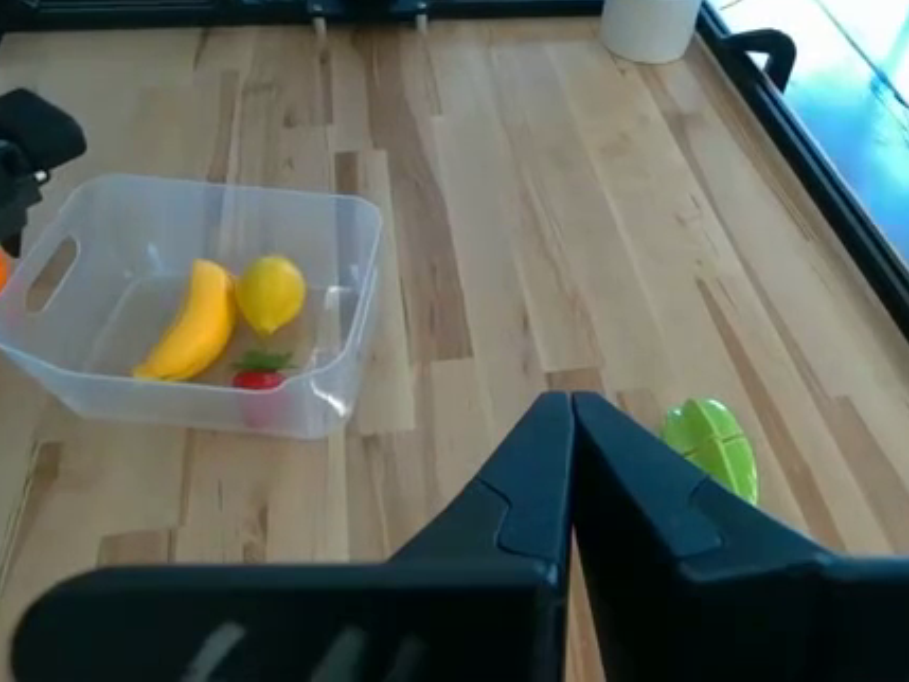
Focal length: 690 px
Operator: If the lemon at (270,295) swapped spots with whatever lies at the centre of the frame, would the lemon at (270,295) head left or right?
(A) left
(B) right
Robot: B
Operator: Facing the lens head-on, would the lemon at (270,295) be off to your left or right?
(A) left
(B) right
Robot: B
